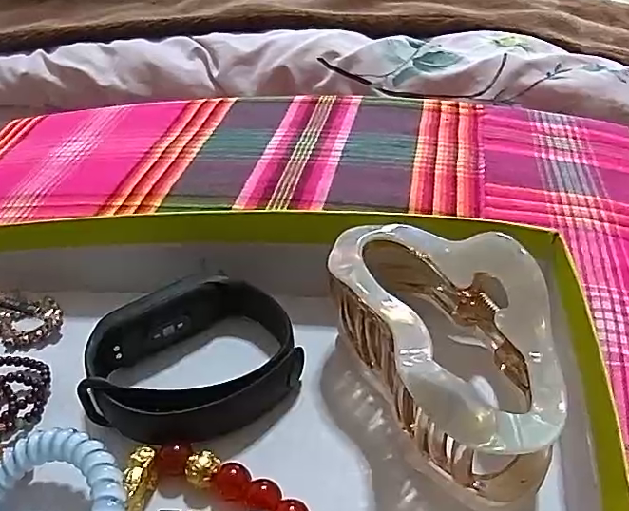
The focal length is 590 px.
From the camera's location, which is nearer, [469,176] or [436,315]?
[436,315]

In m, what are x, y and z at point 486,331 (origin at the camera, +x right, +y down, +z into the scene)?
(0.047, 0.019, 0.153)

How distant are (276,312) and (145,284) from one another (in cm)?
5.7

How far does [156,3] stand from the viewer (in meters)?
0.770

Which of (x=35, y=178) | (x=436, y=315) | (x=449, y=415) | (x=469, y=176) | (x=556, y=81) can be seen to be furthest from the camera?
(x=556, y=81)

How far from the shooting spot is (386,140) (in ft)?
0.987

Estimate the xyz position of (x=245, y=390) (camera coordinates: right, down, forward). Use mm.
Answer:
(-18, 36, 153)

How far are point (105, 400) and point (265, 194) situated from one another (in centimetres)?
13.9

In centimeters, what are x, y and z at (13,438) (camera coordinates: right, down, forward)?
(-9.3, 5.4, 15.7)

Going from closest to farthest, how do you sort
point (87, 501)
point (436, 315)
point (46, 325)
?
point (87, 501) → point (436, 315) → point (46, 325)

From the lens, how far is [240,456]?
0.504 ft

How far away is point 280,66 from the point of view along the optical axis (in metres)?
0.590

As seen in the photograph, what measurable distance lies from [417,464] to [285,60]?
0.517 metres

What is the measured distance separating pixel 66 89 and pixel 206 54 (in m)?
0.175

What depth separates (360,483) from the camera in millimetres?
145

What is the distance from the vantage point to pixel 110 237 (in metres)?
0.203

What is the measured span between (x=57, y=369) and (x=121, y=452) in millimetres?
47

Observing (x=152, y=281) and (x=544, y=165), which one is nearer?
(x=152, y=281)

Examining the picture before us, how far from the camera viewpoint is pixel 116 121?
1.169ft

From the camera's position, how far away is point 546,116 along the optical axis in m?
0.324

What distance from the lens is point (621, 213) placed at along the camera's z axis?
0.246 meters

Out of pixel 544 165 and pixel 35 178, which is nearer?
pixel 544 165

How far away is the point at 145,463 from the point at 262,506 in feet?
0.110
